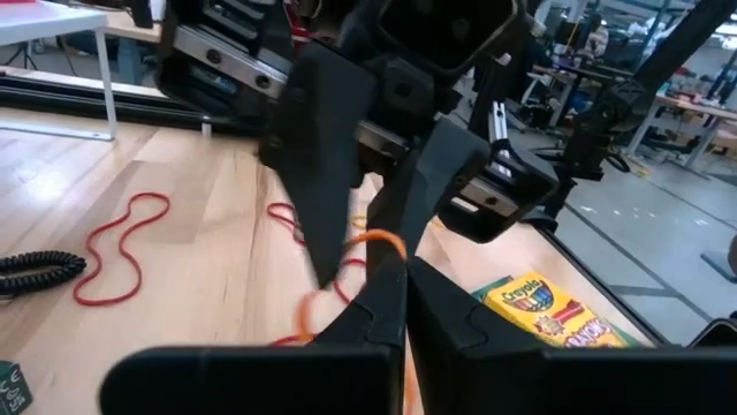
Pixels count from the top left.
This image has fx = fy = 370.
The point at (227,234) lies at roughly 33 cm from the camera.
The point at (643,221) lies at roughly 286 cm from the camera.
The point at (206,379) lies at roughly 4 cm from the camera.
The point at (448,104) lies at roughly 17 cm from the camera.
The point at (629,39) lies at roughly 358 cm from the camera.
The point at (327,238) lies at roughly 11 cm from the camera.
